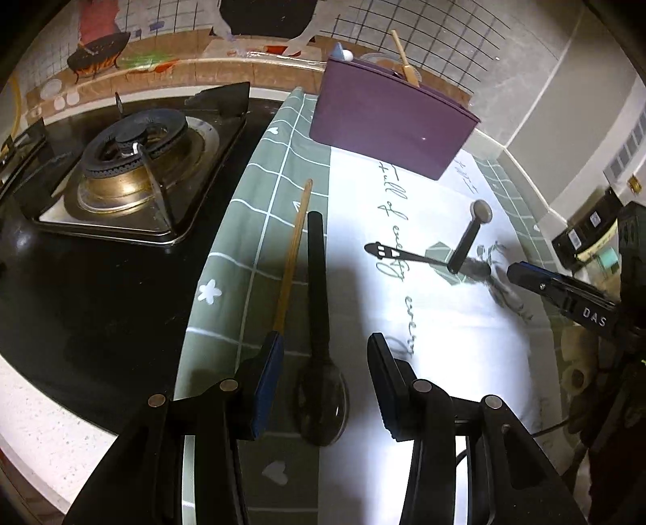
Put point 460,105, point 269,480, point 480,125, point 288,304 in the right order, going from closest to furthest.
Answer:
point 269,480
point 288,304
point 460,105
point 480,125

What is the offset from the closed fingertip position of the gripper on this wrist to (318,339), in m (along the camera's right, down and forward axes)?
(-0.003, 0.005, 0.018)

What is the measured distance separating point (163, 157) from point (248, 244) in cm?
11.8

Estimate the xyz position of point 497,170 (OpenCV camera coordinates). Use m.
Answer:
(0.365, -0.217, 0.396)

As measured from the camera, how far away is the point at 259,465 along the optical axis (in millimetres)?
100

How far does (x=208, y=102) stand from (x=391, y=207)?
232 millimetres

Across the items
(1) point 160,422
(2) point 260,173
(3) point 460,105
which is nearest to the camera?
(1) point 160,422

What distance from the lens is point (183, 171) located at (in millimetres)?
184

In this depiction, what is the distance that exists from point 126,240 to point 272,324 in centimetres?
12.7

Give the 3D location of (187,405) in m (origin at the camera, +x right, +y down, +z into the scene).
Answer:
(-0.048, 0.046, 0.069)

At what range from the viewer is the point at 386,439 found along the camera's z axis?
0.124 meters

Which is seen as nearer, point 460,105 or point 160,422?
point 160,422

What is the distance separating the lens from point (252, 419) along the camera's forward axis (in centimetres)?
6.6

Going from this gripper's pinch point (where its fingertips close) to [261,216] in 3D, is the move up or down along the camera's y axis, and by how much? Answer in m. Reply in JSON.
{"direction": "up", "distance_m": 0.076}

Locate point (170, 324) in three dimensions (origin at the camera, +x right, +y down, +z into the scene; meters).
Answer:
(-0.090, 0.030, 0.124)

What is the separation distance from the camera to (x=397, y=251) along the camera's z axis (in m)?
0.204

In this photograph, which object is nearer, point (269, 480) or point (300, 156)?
point (269, 480)

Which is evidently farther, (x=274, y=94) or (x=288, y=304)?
(x=274, y=94)

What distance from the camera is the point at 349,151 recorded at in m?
0.269

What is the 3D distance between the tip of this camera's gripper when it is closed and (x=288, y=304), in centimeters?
3.6

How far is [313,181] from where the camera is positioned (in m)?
0.224

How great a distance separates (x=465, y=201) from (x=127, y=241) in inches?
14.87

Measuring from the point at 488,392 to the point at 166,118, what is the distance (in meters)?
0.393

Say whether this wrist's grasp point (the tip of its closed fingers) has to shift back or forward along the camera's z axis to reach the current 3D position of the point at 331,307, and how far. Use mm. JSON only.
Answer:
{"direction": "forward", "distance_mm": 31}

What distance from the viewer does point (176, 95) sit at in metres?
0.279

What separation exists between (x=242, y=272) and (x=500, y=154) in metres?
0.582

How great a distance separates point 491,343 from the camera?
0.180 meters
